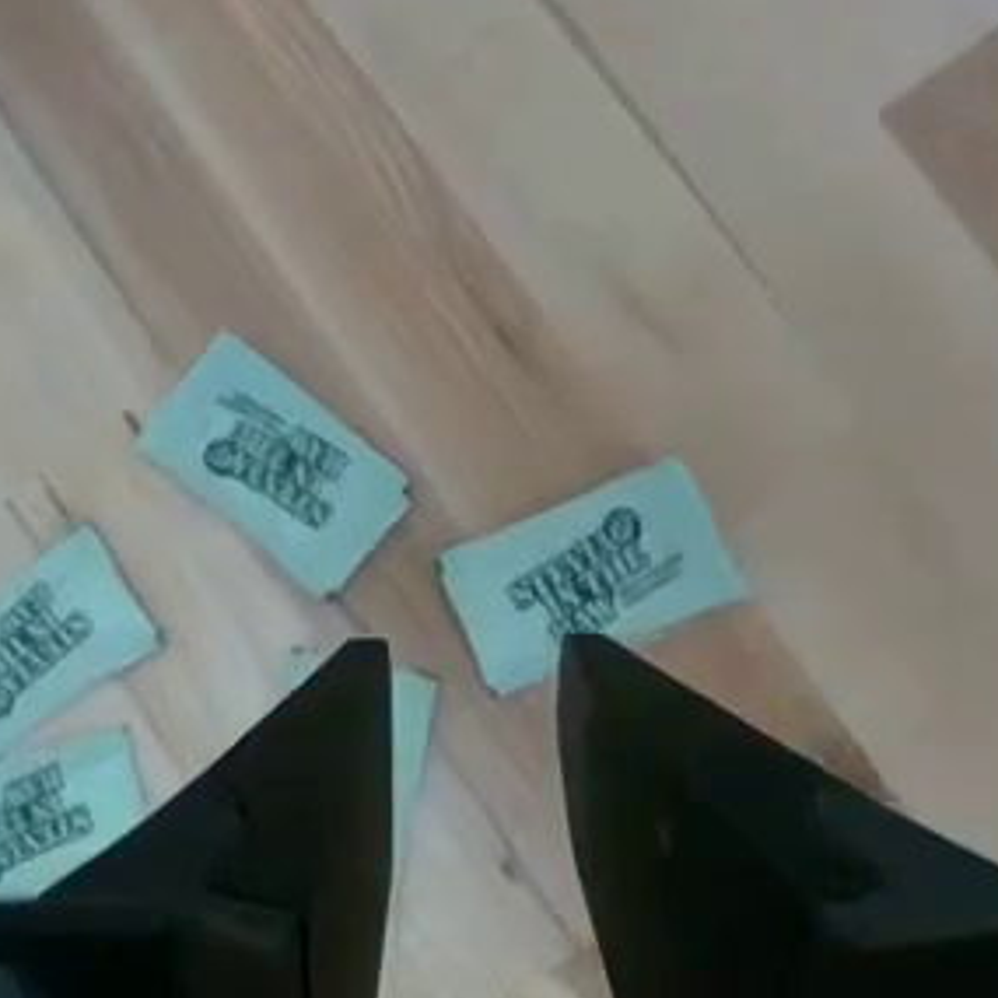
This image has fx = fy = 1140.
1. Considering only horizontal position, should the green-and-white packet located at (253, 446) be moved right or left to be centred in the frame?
right
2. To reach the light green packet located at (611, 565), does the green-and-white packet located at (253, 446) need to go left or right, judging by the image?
right
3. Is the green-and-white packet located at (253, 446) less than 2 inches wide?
yes
